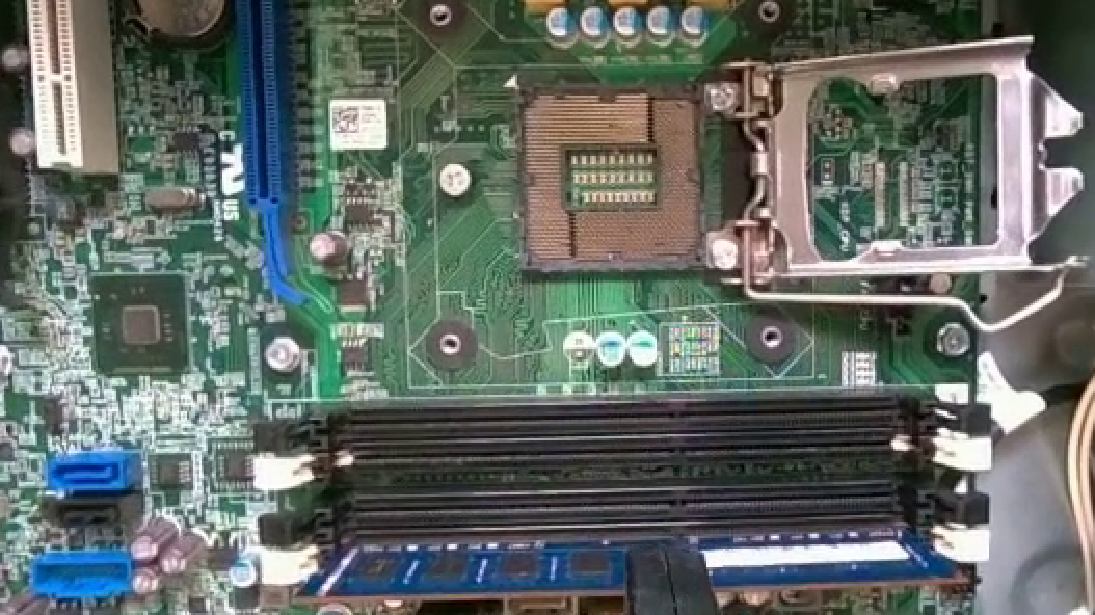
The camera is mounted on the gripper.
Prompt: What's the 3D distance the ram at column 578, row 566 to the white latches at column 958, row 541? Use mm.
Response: 84

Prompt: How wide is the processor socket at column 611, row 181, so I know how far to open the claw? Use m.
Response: 0.040

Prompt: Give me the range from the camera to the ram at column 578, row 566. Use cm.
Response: 18.0

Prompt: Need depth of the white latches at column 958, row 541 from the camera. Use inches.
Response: 7.1

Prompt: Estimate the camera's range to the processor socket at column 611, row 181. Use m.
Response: 0.189

